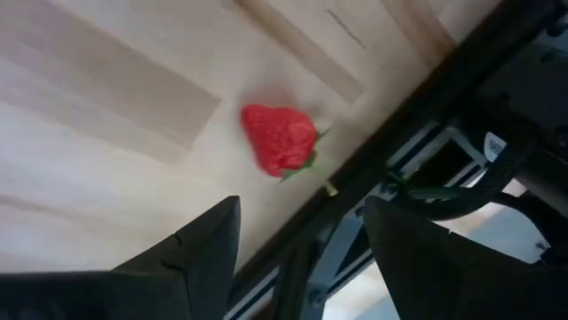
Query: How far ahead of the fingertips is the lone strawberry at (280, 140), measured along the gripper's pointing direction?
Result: 21 mm
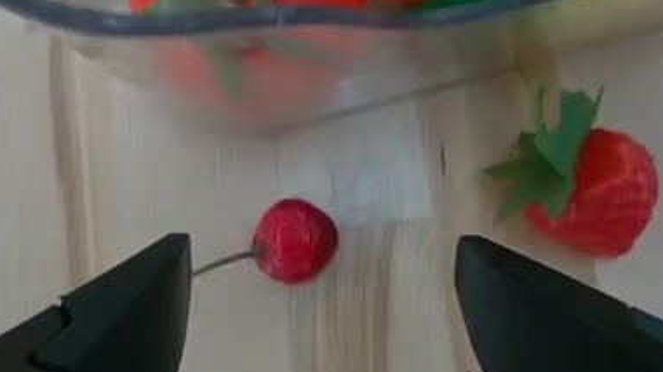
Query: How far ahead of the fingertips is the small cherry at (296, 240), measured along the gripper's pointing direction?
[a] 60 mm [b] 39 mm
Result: [b] 39 mm
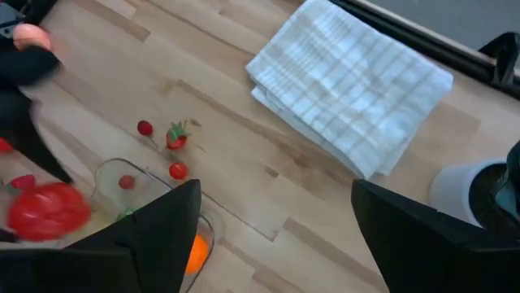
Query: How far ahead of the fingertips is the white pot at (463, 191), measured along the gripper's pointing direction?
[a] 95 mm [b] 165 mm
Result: [b] 165 mm
